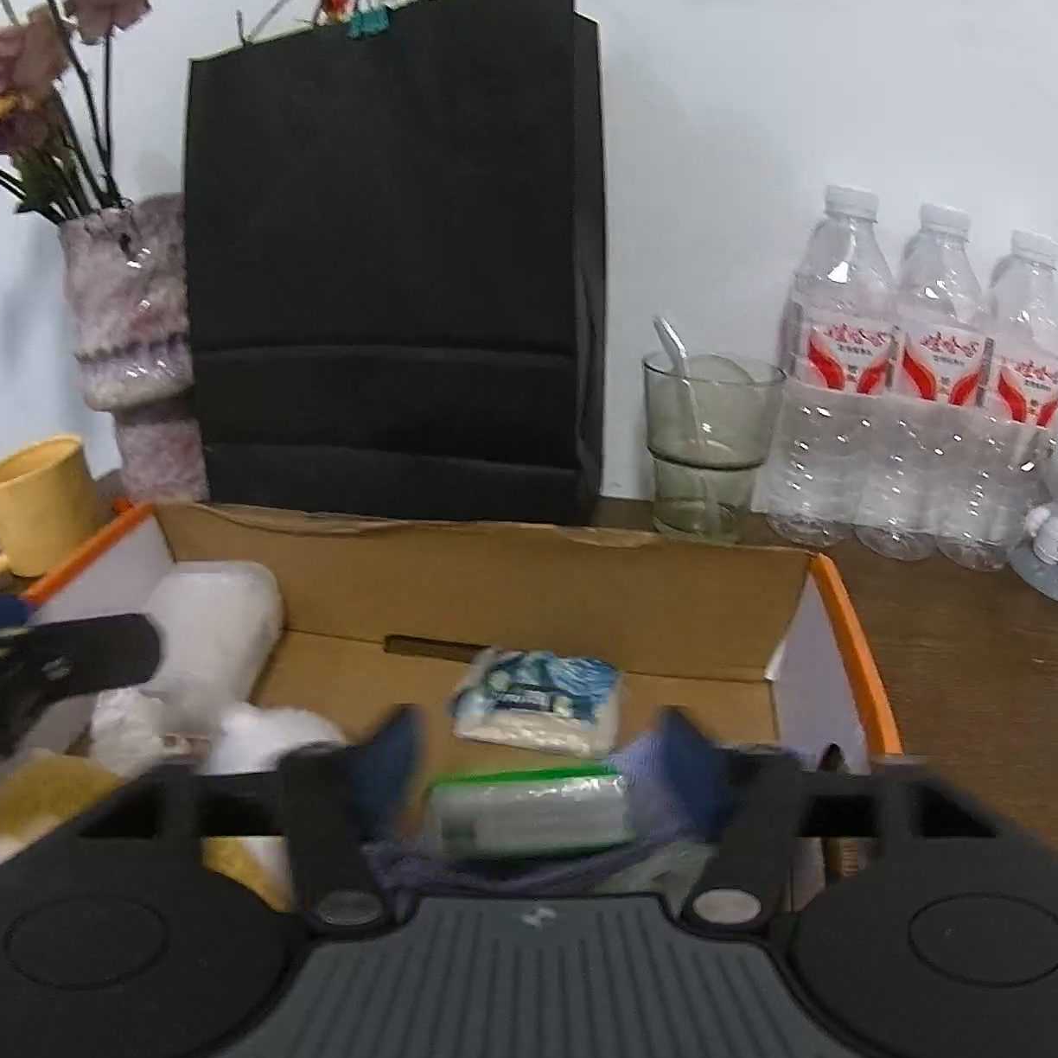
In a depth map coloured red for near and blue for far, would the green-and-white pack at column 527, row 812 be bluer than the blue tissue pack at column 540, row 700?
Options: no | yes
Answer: no
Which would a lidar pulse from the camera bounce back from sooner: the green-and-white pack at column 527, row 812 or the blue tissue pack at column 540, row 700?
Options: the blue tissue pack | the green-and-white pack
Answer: the green-and-white pack
